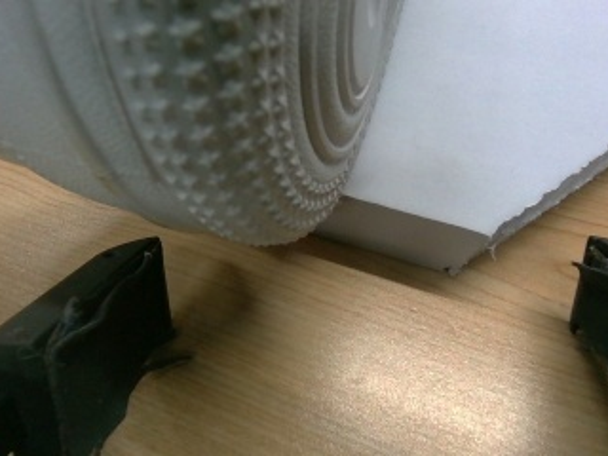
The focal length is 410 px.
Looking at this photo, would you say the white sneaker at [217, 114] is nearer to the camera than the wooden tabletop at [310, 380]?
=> Yes.
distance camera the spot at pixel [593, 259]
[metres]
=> Around 0.077 metres.
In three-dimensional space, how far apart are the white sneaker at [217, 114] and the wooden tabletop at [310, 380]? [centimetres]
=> Around 7.0 centimetres.
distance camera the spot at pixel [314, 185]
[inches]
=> Around 2.7 inches.
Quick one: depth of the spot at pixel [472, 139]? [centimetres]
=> Around 10.6 centimetres.
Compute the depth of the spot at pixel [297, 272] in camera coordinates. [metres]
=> Around 0.109 metres.
